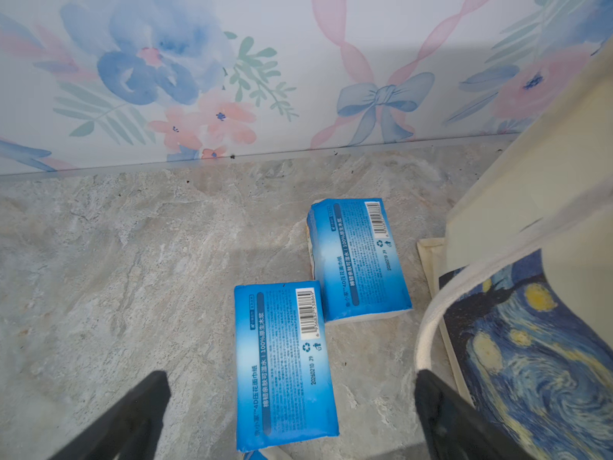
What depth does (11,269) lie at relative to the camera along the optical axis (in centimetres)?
29.3

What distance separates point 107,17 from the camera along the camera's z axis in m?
0.24

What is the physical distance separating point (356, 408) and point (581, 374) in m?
0.19

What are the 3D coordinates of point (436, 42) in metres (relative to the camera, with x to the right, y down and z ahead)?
(0.162, -0.220, 0.337)

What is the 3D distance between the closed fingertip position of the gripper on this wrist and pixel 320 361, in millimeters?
157

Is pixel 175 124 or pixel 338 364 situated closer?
pixel 338 364

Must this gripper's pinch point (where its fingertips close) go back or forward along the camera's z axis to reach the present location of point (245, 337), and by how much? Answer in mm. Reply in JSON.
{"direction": "forward", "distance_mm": 142}

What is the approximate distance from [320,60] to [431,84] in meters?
0.18

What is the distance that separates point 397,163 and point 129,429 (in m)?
0.44

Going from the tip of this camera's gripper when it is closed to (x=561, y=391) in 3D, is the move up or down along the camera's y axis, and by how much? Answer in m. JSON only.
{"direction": "down", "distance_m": 0.052}

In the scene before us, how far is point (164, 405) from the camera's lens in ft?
0.29

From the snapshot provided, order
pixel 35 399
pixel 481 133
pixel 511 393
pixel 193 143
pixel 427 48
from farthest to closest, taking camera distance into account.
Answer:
pixel 481 133
pixel 193 143
pixel 427 48
pixel 35 399
pixel 511 393

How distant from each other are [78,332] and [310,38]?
1.346 feet

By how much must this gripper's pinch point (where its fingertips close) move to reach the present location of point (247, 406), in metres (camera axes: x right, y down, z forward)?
(-0.046, 0.090, 0.122)

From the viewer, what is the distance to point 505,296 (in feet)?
0.69

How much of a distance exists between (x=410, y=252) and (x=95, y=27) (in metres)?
0.43

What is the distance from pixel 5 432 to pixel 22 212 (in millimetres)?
240

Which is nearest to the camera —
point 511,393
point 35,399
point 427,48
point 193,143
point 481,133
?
point 511,393

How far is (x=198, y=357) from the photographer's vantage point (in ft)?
0.94

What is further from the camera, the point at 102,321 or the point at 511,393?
the point at 102,321

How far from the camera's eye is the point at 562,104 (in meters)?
0.17

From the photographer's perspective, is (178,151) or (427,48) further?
(178,151)

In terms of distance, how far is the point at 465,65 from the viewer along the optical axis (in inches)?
14.79

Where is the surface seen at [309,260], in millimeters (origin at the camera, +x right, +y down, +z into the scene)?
(3, 39, 349)

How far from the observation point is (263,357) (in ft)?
0.76

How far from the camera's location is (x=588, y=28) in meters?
0.37

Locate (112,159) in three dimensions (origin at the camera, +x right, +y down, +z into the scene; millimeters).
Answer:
(-293, -99, 373)
